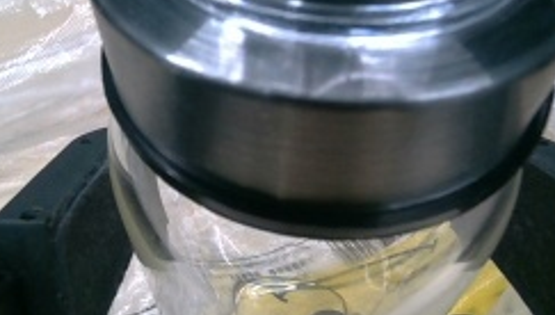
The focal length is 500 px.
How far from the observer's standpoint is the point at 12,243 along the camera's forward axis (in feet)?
0.22

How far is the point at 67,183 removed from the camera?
0.07m

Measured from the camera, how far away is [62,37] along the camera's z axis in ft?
0.66

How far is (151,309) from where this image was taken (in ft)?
0.63

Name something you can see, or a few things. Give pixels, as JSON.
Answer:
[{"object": "glass jar", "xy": [330, 142]}]

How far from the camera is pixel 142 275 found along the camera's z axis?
0.20 meters

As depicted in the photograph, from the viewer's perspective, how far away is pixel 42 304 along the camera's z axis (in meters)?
0.07

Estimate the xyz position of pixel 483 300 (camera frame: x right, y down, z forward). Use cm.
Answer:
(7.7, 5.3, 18.9)

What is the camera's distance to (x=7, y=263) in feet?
0.22

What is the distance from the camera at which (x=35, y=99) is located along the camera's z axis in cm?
21.3

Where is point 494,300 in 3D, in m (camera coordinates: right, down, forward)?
(0.082, 0.054, 0.191)
